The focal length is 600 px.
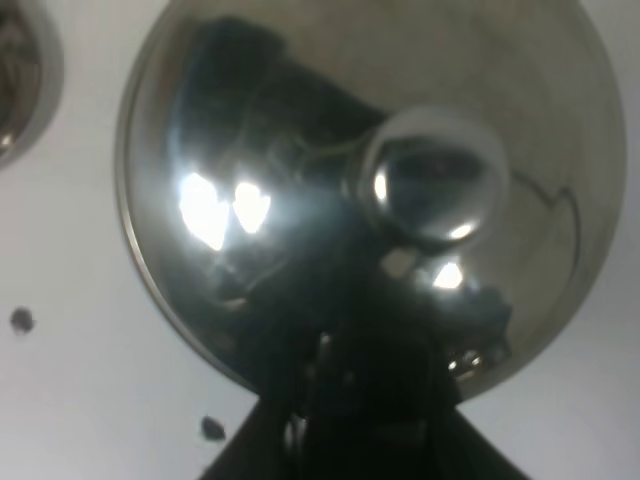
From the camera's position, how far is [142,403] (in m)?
0.24

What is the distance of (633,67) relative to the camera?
0.899 ft

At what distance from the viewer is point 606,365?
25.2 cm

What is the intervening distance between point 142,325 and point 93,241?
0.130 feet

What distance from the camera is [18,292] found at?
240 mm

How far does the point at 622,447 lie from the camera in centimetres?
24.8

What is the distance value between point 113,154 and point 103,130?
1.2 centimetres

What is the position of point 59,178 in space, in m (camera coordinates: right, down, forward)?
(-0.105, -0.027, 0.248)

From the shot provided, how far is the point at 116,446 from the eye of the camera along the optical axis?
234 mm

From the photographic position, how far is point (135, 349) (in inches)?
9.44

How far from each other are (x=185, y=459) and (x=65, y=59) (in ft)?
0.56

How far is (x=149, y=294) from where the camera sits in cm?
24.0

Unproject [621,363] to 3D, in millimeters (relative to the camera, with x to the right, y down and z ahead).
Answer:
(126, 50, 253)

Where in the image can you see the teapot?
(400,180)

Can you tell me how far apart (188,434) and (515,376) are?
5.26 inches
